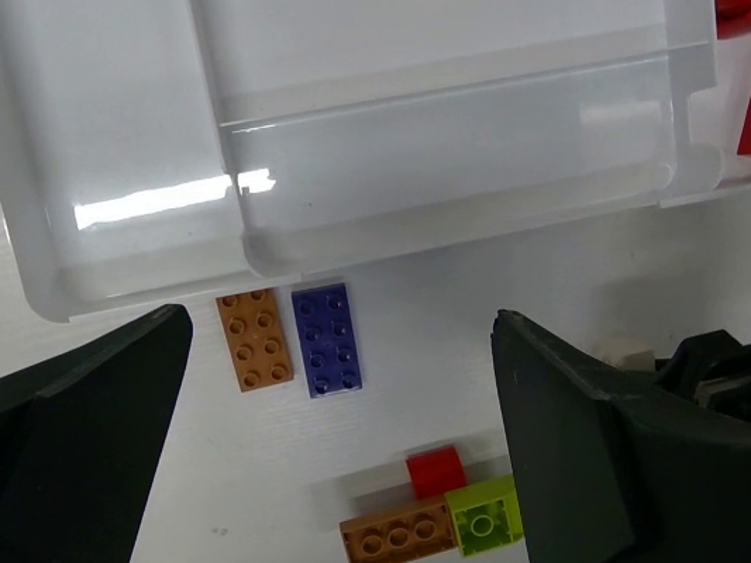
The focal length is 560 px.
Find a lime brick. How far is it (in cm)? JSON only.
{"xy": [488, 515], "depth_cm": 31.5}
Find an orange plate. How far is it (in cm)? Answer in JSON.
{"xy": [255, 339], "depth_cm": 31.6}
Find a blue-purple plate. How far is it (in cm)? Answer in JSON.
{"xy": [327, 339], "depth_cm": 32.1}
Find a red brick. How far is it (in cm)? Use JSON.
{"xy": [437, 470], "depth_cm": 33.3}
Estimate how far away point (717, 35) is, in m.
0.316
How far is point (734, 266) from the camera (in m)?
0.351
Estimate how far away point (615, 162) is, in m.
0.328
